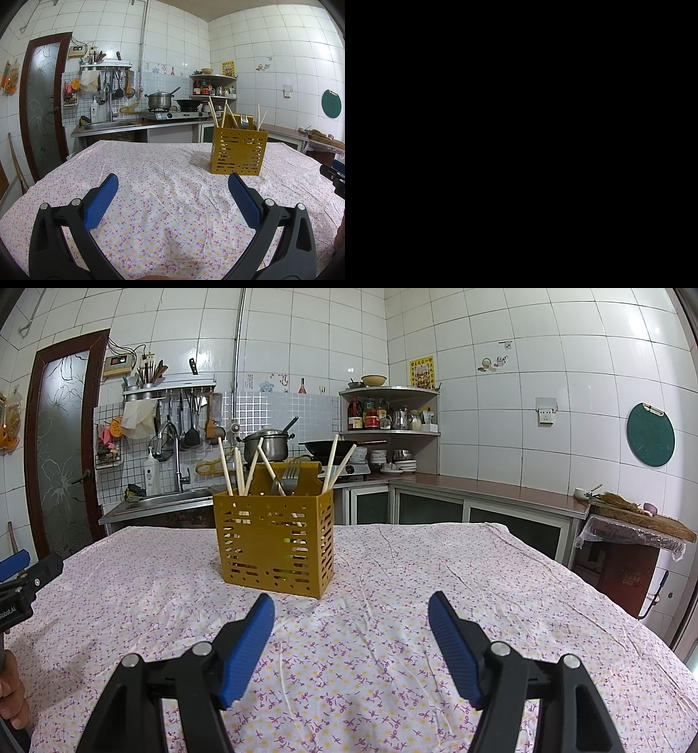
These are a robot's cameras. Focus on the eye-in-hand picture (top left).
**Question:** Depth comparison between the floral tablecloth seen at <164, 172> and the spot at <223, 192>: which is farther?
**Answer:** floral tablecloth seen at <164, 172>

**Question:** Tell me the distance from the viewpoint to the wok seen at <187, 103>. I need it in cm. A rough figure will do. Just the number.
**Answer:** 154

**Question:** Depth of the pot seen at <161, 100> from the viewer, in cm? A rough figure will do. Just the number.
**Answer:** 131

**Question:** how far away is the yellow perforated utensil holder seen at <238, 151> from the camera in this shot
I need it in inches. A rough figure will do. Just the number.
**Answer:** 13

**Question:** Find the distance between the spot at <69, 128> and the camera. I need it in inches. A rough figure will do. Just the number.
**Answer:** 46

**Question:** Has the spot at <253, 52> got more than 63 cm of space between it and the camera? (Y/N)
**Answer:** Y.

